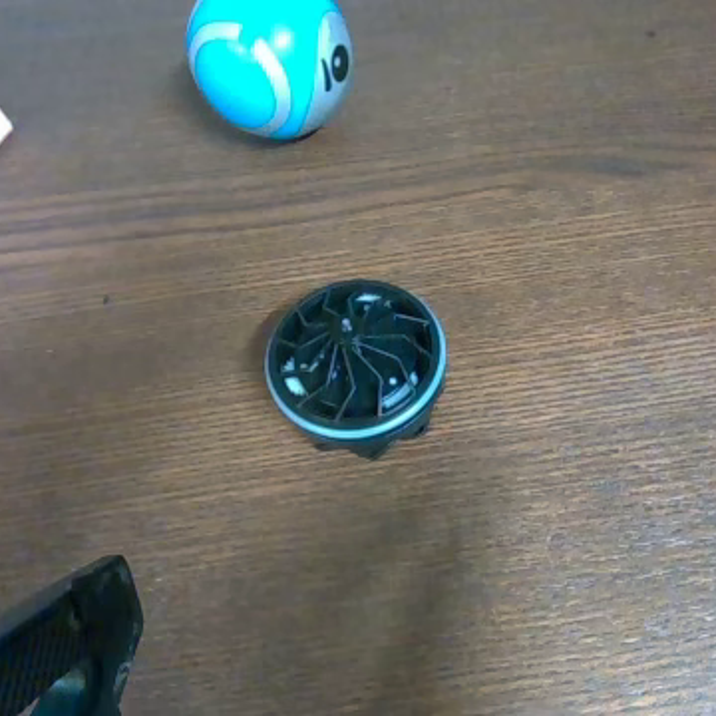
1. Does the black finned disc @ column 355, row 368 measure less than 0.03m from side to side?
No.
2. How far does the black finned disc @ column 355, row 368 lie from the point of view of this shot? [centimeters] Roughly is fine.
18cm.
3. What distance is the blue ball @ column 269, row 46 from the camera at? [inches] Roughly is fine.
9in.
